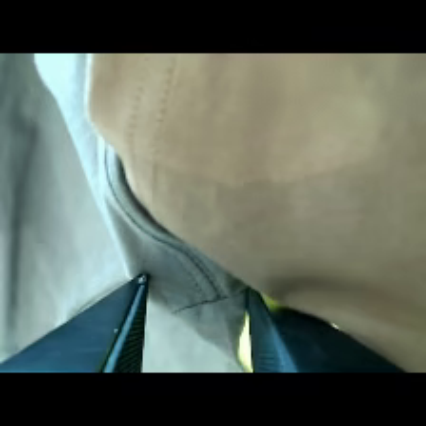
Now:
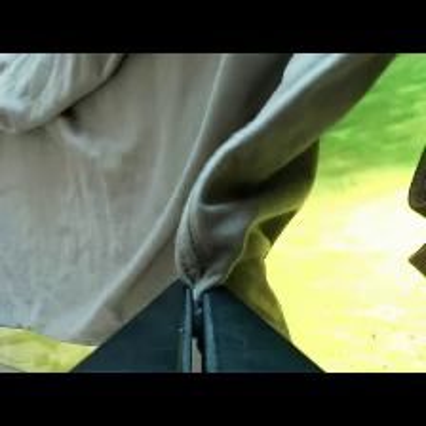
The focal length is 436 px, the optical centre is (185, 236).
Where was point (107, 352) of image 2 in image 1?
on the gripper
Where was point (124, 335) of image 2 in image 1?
on the gripper
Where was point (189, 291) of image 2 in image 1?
on the gripper
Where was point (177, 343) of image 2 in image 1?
on the gripper
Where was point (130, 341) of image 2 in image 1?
on the gripper
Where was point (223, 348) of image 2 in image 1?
on the gripper
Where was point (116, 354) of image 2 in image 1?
on the gripper
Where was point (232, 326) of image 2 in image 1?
on the gripper
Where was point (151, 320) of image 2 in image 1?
on the gripper
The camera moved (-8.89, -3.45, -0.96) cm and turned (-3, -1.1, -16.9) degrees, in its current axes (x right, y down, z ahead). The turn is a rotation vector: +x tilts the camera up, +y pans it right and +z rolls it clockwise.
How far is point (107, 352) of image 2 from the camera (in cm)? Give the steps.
Match in image 1: it moves with the camera, so can't triangulate
Depth by eye ≈ 10.5 cm
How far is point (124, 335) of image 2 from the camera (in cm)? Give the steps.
Match in image 1: it moves with the camera, so can't triangulate
Depth by eye ≈ 11.3 cm
